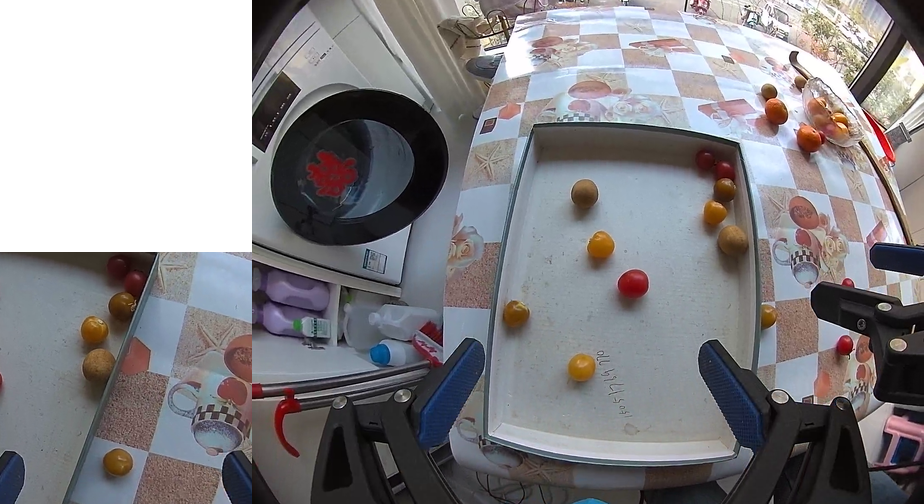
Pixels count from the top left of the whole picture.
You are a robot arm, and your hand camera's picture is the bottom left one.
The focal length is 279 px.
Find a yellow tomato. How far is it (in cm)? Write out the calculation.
Pixel: (117, 462)
Endpoints: (103, 462), (133, 462)
Apparent size = 133 − 103 = 30 px
Real size ≈ 2.4 cm
Distance from the camera = focal length × real size ÷ apparent size = 279 × 2.4 ÷ 30 = 22.3 cm
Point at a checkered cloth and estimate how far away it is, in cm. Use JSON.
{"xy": [220, 396], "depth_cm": 22.1}
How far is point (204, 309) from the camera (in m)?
0.228
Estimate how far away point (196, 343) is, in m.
0.227
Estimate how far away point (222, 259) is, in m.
0.230
